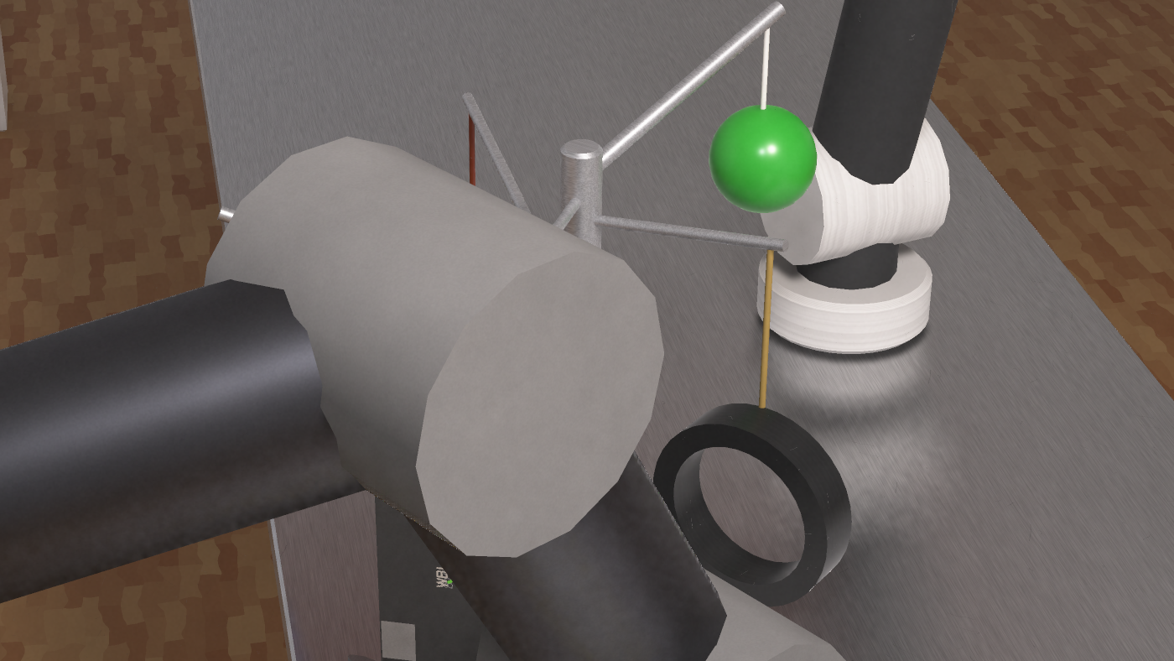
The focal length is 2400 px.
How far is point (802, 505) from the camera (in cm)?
115.6
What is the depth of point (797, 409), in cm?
141.9
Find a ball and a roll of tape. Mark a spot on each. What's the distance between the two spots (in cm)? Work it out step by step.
Ball: pixel (762, 158), depth ≈ 123.1 cm
Roll of tape: pixel (796, 471), depth ≈ 115.0 cm
Gap across the image ≈ 15.6 cm
Depth gap = 123.1 − 115.0 = 8.1 cm
Distance = √(gap across the image² + depth gap²) = √(15.6² + 8.1²) = 17.6 cm
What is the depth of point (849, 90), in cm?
139.7
